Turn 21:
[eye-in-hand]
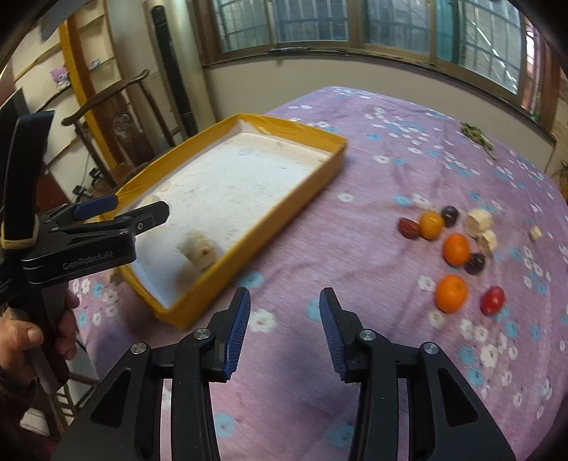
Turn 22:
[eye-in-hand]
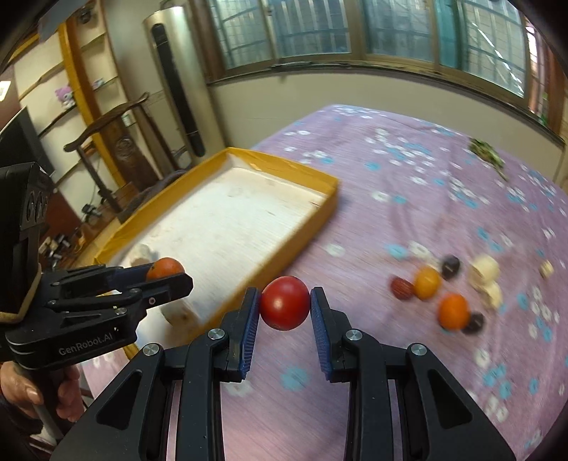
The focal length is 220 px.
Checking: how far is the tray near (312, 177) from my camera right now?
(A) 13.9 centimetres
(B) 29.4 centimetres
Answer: B
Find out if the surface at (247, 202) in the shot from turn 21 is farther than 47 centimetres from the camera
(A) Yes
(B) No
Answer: B
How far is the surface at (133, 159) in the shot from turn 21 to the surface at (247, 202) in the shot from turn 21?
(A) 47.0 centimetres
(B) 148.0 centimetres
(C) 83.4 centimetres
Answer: C
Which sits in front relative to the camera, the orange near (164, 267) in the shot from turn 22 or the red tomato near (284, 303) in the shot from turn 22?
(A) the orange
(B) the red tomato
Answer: B
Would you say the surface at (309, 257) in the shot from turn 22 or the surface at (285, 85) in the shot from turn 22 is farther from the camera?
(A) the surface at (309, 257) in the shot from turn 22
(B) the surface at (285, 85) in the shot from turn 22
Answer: B
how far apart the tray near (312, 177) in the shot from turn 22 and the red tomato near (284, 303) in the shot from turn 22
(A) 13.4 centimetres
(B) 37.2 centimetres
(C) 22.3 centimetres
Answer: C
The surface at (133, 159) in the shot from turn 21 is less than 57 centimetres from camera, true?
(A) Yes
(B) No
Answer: B
